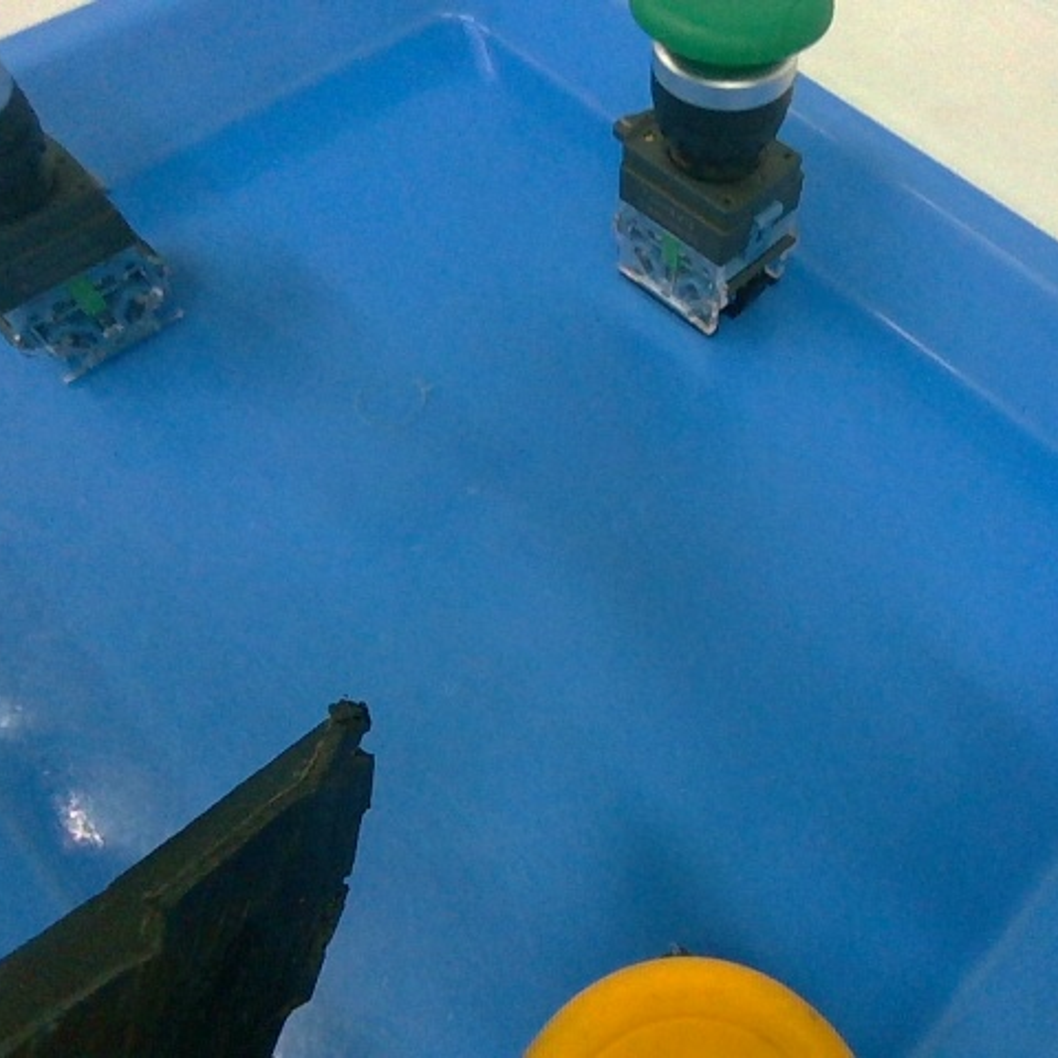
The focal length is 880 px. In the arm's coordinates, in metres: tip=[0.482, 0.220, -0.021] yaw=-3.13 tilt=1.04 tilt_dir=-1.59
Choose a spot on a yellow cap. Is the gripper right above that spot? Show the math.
Yellow cap: at (691, 1010)
Spot straight below the gripper: (680, 853)
Offset right in the picture ~ -0.004 m
Offset up in the picture ~ -0.027 m
Picture right, in the arm's axes = (cos(yaw), sin(yaw)) = (cos(-3.13), sin(-3.13)) = (-1.000, -0.012)
Picture up, in the arm's axes = (-sin(yaw), cos(yaw)) = (0.012, -1.000)
Move = offset right * picture right + offset up * picture up = -0.004 * (-1.000, -0.012) + (-0.027) * (0.012, -1.000) = (0.004, 0.027) m
Goal = tip + move = (0.482, 0.220) + (0.004, 0.027) = (0.486, 0.247) m
Distance to move = sqrt(0.004**2 + 0.027**2) = 0.027 m
Lined up (within 0.02 m)? 0.027 >= 0.02, so no
